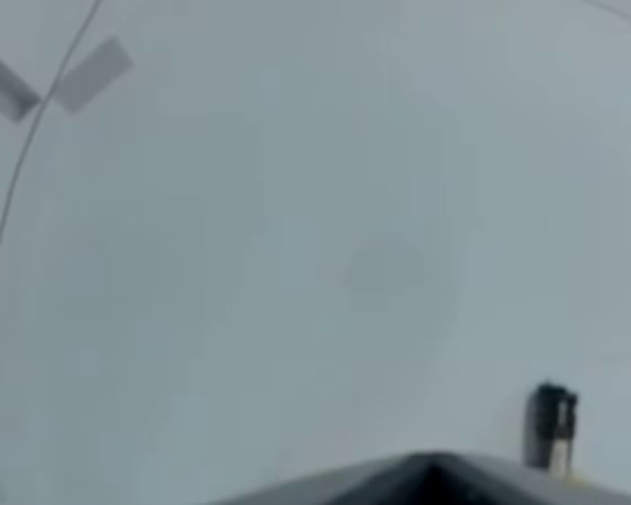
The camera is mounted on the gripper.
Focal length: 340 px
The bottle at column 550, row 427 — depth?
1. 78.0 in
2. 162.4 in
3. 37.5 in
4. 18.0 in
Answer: 4.
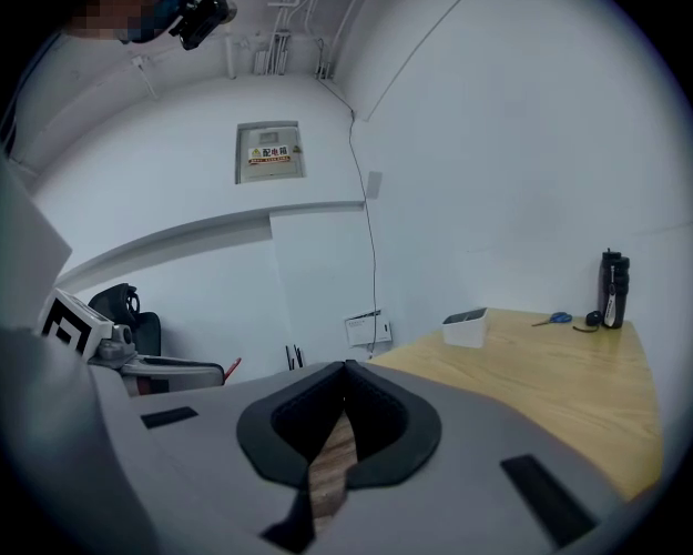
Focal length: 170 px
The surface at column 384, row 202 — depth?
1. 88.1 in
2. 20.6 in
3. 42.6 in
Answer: 3.
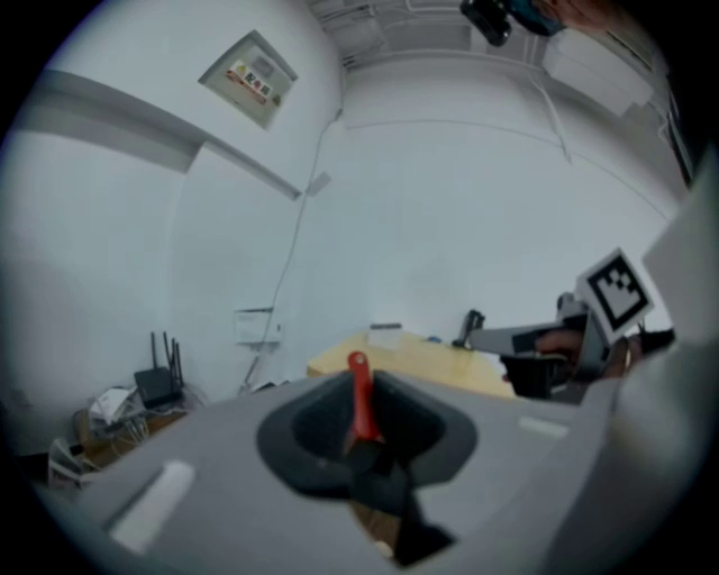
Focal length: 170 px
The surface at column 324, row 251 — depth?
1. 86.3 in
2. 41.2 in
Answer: 2.
